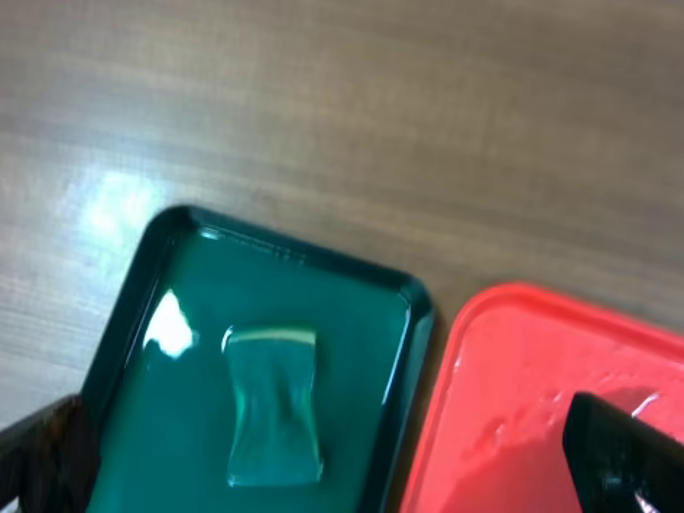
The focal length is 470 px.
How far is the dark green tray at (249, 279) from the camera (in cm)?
29.9
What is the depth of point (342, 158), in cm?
35.2
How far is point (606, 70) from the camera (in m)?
0.378
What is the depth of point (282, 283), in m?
0.324
